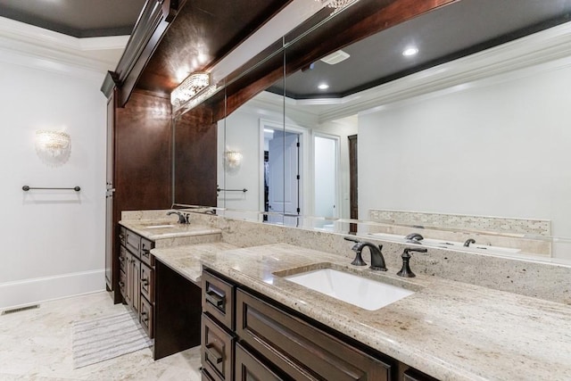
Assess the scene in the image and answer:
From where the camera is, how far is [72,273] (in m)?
3.26

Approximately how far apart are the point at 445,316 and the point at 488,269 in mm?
374

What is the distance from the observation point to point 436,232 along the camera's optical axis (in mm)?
1169

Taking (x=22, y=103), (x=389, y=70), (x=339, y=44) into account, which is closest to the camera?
(x=389, y=70)

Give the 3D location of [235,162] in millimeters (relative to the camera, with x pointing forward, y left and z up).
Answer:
(2646, 474, 260)

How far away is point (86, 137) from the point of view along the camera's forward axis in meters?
3.34

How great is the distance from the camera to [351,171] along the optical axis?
154 cm

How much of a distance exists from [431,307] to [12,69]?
166 inches

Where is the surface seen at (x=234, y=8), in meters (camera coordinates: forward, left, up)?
(1.87, 0.34, 1.21)

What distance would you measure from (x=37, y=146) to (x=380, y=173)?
11.8 ft

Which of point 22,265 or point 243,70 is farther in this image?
point 22,265

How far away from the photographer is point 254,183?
241cm

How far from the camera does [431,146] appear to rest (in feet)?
4.05

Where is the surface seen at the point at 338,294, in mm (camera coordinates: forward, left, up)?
(1244, -235, -461)

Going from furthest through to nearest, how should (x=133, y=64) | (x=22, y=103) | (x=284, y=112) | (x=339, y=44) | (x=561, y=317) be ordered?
(x=22, y=103) → (x=133, y=64) → (x=284, y=112) → (x=339, y=44) → (x=561, y=317)

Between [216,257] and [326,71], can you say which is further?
[326,71]

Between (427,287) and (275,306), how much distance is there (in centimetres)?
53

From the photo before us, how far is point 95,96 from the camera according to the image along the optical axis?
11.2 feet

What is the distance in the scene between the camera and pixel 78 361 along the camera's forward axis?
2010mm

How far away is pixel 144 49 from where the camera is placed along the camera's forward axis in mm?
2242

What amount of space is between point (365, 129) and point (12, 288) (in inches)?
150

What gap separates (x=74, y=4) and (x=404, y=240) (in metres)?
3.35

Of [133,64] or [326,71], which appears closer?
[326,71]
